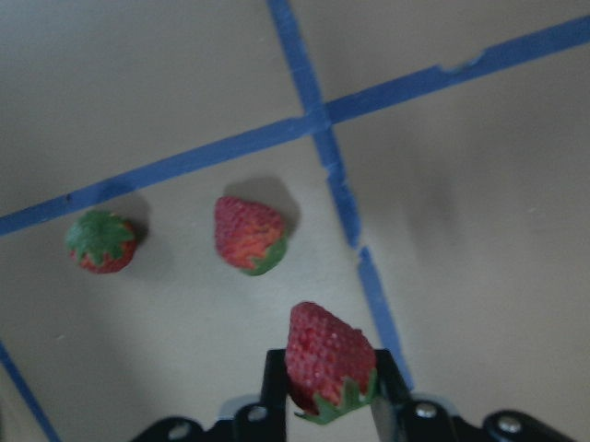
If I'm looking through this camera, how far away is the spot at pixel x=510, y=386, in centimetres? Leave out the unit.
21.0
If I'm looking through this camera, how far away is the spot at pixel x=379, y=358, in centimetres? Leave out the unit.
14.7
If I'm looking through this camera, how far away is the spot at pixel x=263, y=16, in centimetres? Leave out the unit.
17.7
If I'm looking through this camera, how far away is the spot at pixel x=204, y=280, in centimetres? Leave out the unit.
22.2
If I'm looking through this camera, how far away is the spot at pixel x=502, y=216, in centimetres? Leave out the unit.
18.5
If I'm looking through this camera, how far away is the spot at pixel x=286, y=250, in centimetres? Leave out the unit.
19.1
